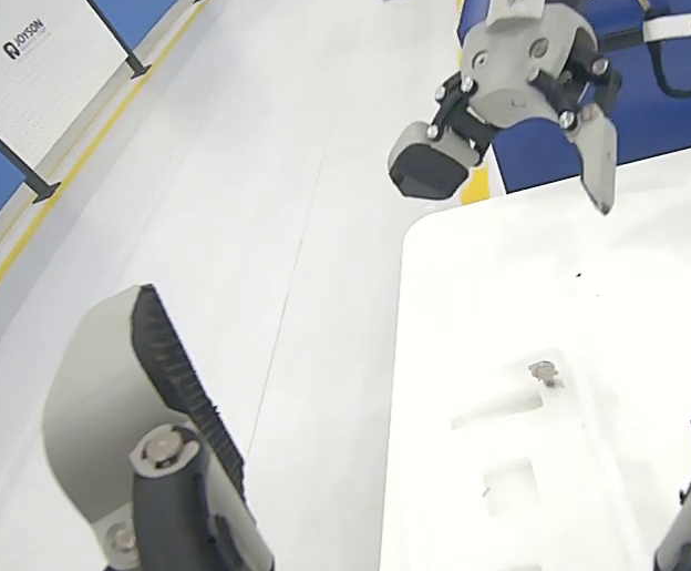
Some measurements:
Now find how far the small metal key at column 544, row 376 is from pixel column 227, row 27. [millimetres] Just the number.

4345

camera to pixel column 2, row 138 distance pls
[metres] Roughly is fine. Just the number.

3.27

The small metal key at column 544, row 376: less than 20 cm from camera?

no

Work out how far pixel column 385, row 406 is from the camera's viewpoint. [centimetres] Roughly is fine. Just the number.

139

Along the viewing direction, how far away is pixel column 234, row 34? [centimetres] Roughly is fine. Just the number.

401

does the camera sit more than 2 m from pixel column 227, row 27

yes

